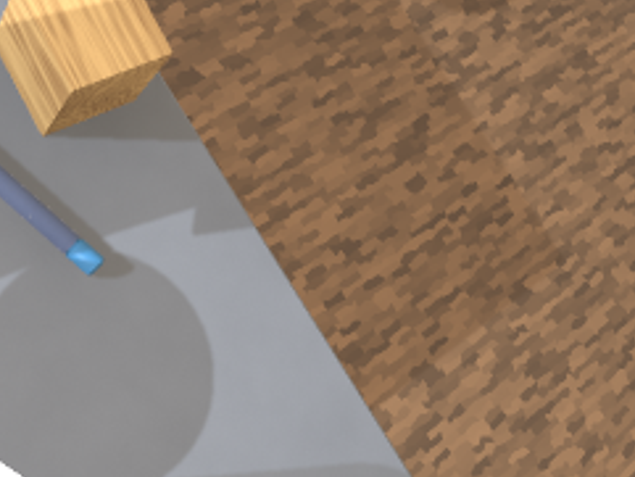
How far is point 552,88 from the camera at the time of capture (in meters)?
1.702

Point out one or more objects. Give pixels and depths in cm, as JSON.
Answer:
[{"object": "block", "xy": [80, 43], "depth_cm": 30.5}]

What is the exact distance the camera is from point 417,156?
1521mm

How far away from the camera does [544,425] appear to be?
149.4 centimetres

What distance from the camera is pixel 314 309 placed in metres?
1.355

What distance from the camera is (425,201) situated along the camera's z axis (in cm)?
150.4

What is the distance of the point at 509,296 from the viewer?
153.1 centimetres

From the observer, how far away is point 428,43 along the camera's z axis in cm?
159.7
